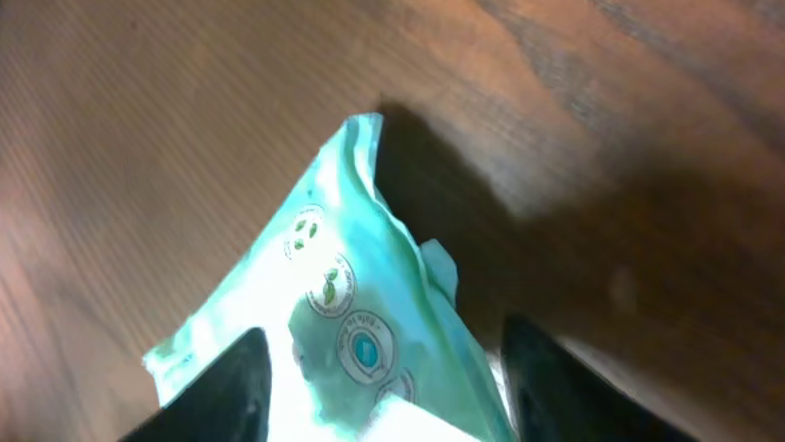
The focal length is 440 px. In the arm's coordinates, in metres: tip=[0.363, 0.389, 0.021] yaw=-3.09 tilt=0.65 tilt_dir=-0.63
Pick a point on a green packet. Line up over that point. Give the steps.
Green packet: pixel (344, 289)
Where the gripper would land: (374, 358)
Error right in the picture ≈ -0.004 m
Error up in the picture ≈ 0.016 m
Picture right, in the arm's axes = (cos(yaw), sin(yaw)) = (cos(-3.09), sin(-3.09)) = (-0.999, -0.052)
Picture up, in the arm's axes = (-sin(yaw), cos(yaw)) = (0.052, -0.999)
Move = error right · picture right + error up · picture up = -0.004 · (-0.999, -0.052) + 0.016 · (0.052, -0.999) = (0.005, -0.016) m
Target = tip + move = (0.363, 0.389) + (0.005, -0.016) = (0.368, 0.373) m
Distance to move = √(0.005² + (-0.016)²) = 0.017 m
Lined up before moving (within 0.02 m)? 0.017 < 0.02, so yes
